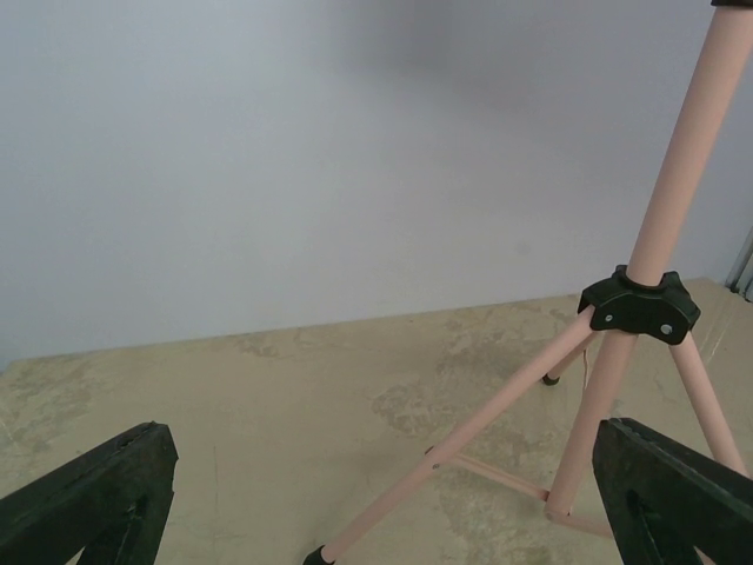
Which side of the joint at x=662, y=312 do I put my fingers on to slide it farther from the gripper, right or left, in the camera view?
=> left
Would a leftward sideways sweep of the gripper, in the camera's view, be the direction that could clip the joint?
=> no
